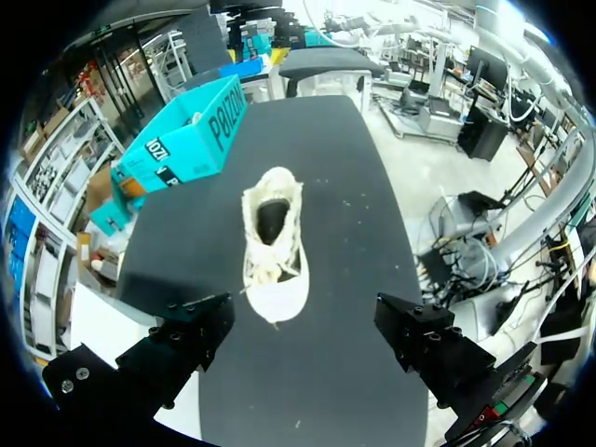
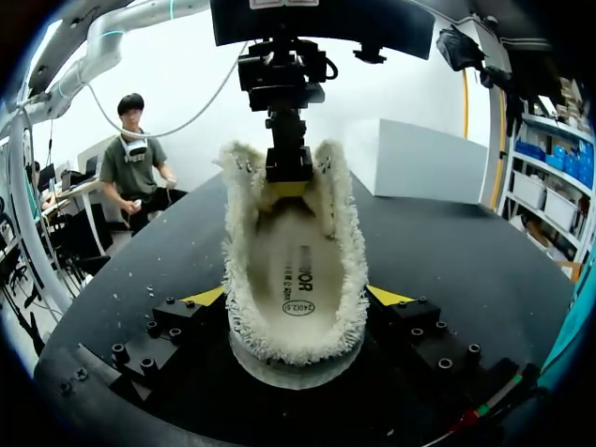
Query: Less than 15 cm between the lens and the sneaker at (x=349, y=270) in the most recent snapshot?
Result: yep
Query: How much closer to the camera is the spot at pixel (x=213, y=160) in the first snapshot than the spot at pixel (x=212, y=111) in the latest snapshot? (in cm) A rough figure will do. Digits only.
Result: 88
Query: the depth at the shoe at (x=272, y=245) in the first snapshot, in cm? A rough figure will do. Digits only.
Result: 25
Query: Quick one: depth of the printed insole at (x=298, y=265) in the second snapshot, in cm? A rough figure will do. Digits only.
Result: 13
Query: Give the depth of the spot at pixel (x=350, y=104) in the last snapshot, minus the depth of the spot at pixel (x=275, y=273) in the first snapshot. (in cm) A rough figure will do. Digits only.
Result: 105
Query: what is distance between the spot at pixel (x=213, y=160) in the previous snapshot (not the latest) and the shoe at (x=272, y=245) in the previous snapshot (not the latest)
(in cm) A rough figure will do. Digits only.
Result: 31
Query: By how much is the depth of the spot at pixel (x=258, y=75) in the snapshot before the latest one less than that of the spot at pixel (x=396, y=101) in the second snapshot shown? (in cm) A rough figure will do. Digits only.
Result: 21
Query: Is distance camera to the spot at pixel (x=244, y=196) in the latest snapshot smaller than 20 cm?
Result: yep
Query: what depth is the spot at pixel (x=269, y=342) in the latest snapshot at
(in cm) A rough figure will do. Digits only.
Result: 7
